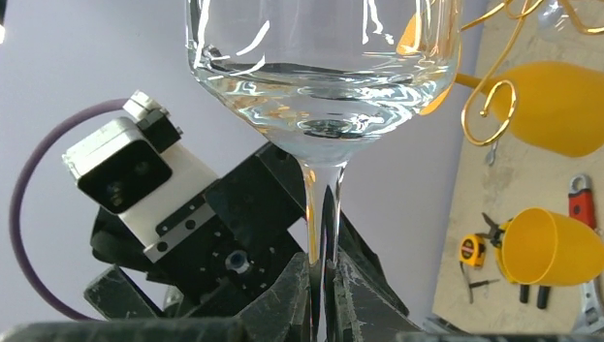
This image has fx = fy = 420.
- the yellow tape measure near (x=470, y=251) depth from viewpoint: 0.779 metres
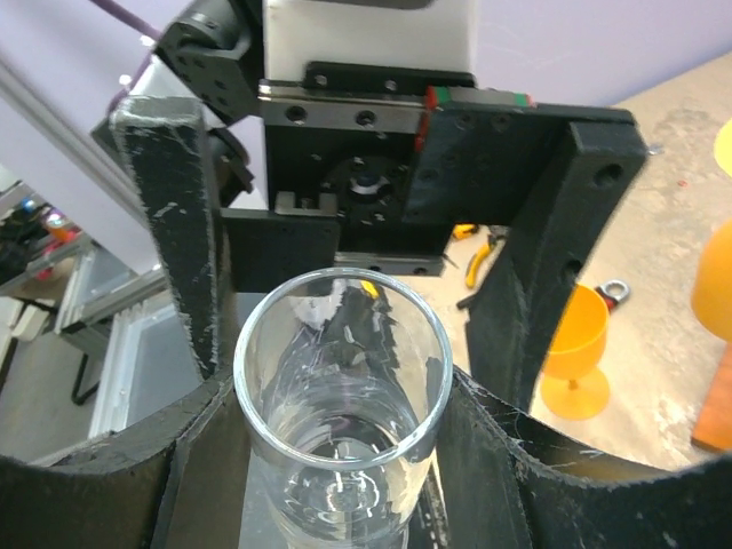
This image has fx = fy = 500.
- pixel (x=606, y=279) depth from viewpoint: 0.653 metres
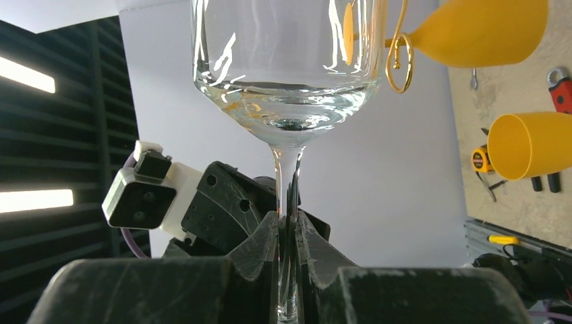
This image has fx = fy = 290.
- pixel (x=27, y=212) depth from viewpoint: 1.706 metres
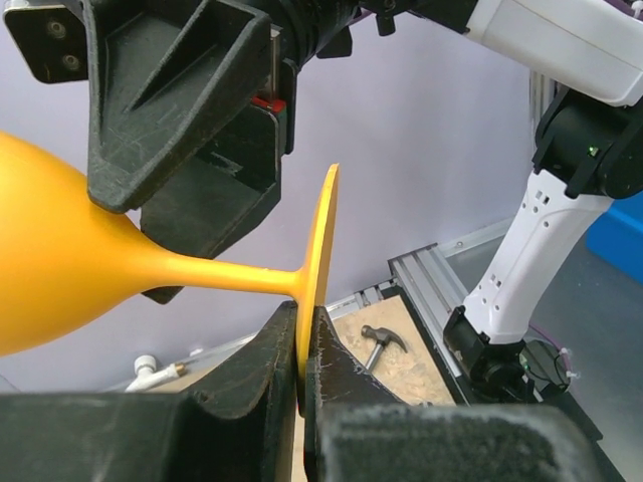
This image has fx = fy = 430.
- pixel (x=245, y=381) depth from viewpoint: 0.083 metres
